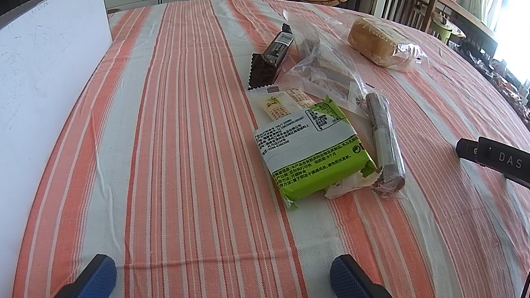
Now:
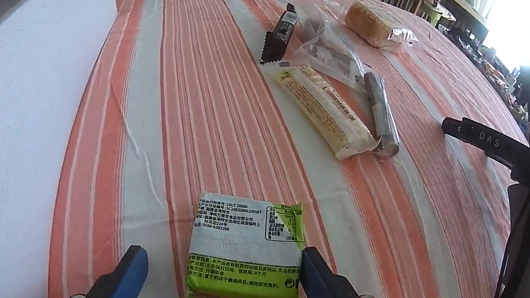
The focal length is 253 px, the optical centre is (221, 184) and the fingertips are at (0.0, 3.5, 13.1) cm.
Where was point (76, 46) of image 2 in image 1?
[56, 77]
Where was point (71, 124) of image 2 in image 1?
[48, 156]
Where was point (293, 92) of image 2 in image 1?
[280, 120]
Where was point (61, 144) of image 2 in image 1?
[35, 178]
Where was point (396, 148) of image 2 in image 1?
[401, 181]
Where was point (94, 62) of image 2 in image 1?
[80, 92]
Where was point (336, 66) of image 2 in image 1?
[333, 88]
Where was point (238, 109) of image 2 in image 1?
[216, 141]
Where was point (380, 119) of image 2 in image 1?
[383, 146]
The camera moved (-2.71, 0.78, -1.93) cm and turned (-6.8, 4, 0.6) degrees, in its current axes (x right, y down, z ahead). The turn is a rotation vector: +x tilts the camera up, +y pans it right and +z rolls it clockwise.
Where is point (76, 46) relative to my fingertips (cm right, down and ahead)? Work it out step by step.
In image 1: (56, 77)
Lens distortion: too large to triangulate
Estimated depth ≈ 15.5 cm
Right of the camera ≈ -11.6 cm
Down from the camera ≈ -11.0 cm
Offset = (right, down, depth) − fingertips = (-11.6, -11.0, 15.5) − (0.0, 3.5, 13.1) = (-11.6, -14.5, 2.4) cm
Would closing now pinch that exact spot? no
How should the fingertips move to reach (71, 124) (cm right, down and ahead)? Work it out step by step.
In image 1: (48, 156)
Lens distortion: too large to triangulate
Estimated depth ≈ 15.9 cm
Right of the camera ≈ -11.0 cm
Down from the camera ≈ -4.4 cm
Offset = (right, down, depth) − fingertips = (-11.0, -4.4, 15.9) − (0.0, 3.5, 13.1) = (-11.0, -7.9, 2.8) cm
Would closing now pinch that exact spot? no
